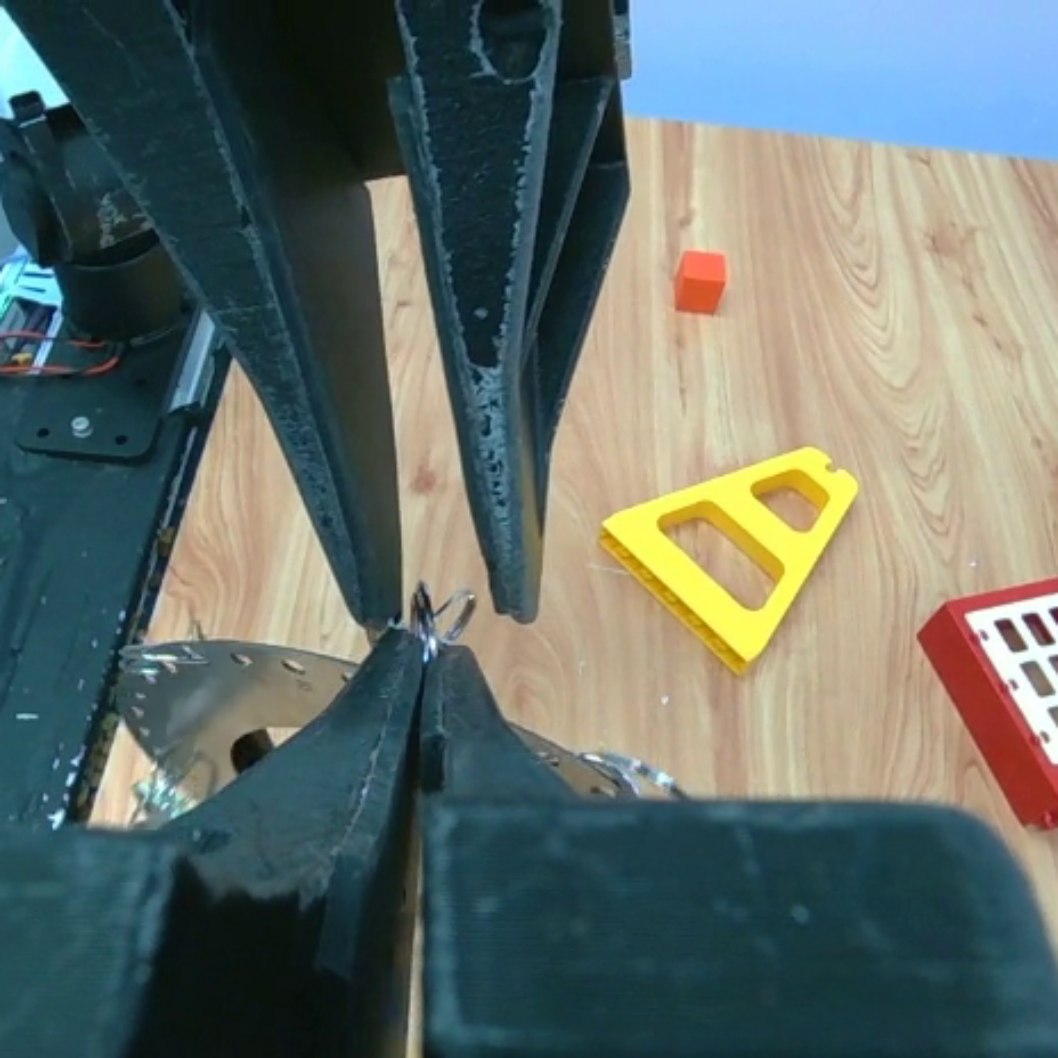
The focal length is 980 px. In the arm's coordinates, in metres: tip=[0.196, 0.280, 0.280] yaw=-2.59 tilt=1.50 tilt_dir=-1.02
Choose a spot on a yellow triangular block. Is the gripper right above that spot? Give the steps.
Yellow triangular block: pixel (728, 536)
Spot straight below the gripper: (388, 999)
Offset right in the picture ≈ 0.159 m
Offset up in the picture ≈ 0.214 m
Picture right, in the arm's axes = (cos(yaw), sin(yaw)) = (cos(-2.59), sin(-2.59)) = (-0.852, -0.524)
Picture up, in the arm's axes = (-sin(yaw), cos(yaw)) = (0.524, -0.852)
Move = offset right × picture right + offset up × picture up = 0.159 × (-0.852, -0.524) + 0.214 × (0.524, -0.852) = (-0.023, -0.266) m
Target = tip + move = (0.196, 0.280) + (-0.023, -0.266) = (0.173, 0.014) m
Length of the move = √((-0.023)² + (-0.266)²) = 0.267 m
Lined up (within 0.02 m)? 0.267 ≥ 0.02, so no
